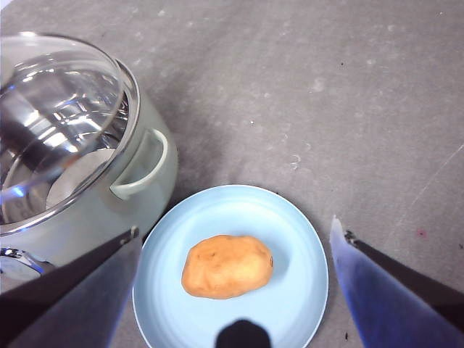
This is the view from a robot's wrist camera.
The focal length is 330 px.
To put the orange-brown oval potato at (226, 266) on the opposite side of the lid at (61, 90) in the camera's view, should it be moved right or left? -> Left.
From the camera's view, the space between the orange-brown oval potato at (226, 266) and the lid at (61, 90) lies on which side of the orange-brown oval potato at (226, 266), left or right? -> Left.
Rotate this image 180 degrees: would the orange-brown oval potato at (226, 266) then appear higher than the lid at (61, 90)? -> Yes.
